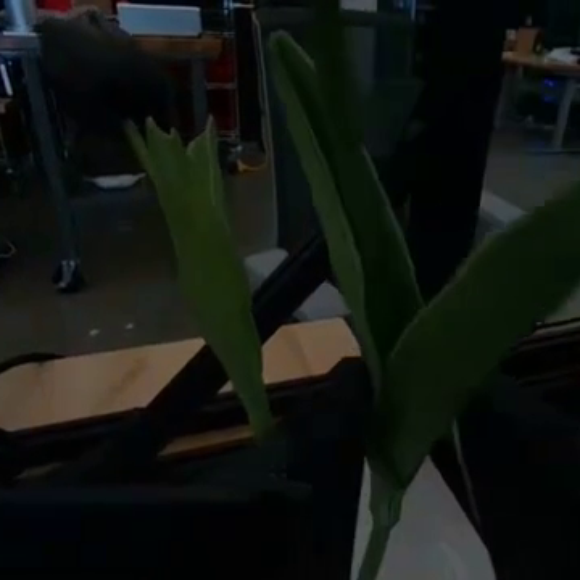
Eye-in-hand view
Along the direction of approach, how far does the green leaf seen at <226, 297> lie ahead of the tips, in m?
0.064 m.
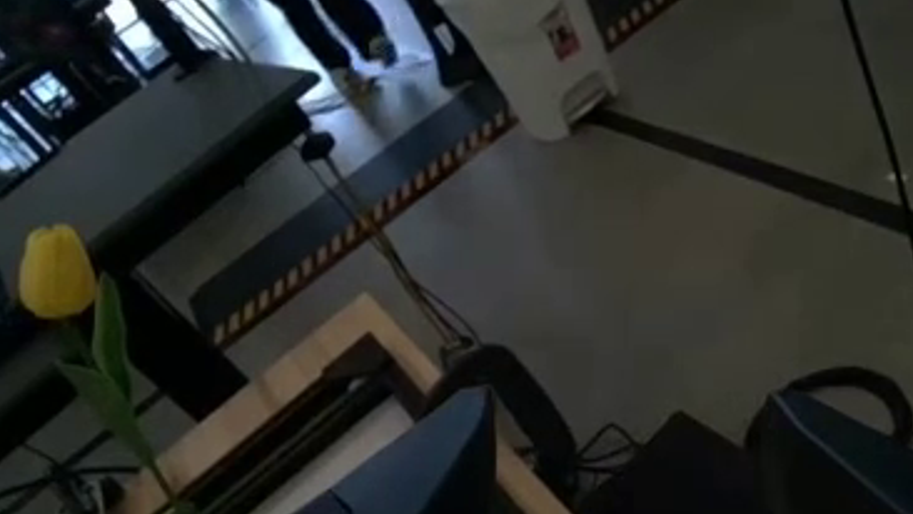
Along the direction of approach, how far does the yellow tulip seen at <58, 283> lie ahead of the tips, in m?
0.283 m.
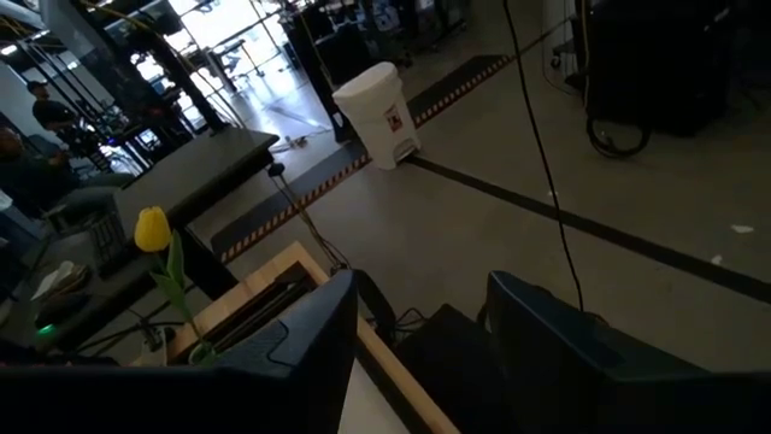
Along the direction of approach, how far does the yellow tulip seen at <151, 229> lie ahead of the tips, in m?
0.281 m.
